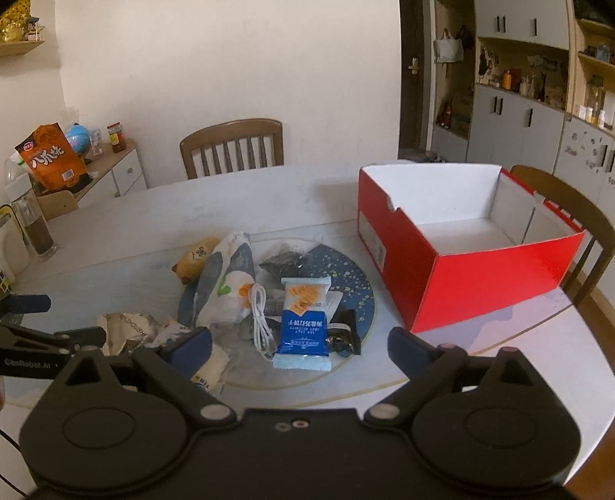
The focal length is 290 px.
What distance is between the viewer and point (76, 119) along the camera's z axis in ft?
3.024

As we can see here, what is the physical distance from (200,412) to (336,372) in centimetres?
22.5

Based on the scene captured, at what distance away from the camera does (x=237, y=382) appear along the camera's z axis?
0.256 m

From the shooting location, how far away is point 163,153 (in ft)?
3.811

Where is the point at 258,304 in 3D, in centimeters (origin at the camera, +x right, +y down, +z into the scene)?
(-4.3, 4.1, 27.5)

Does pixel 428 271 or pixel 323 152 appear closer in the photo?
pixel 428 271

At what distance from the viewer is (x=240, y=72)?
100.6cm

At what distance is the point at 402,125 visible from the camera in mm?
2783

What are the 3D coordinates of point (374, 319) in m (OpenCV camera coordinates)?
(0.081, 0.064, 0.309)

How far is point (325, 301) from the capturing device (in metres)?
0.295

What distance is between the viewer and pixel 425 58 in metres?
2.245

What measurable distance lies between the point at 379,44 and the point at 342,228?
1.127 meters

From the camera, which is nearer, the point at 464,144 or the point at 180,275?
the point at 180,275

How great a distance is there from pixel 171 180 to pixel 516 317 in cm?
140.9

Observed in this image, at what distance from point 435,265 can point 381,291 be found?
124 millimetres

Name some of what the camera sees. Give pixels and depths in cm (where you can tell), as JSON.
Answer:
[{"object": "red box", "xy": [461, 269], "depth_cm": 23.1}, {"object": "white cable", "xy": [261, 319]}, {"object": "blue snack pack", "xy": [306, 323], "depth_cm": 25.6}, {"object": "white patterned bag", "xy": [227, 281], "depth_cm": 26.3}, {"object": "speckled blue plate", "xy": [354, 281], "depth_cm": 35.9}]

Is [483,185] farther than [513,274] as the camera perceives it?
Yes

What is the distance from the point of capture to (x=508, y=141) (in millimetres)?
1668
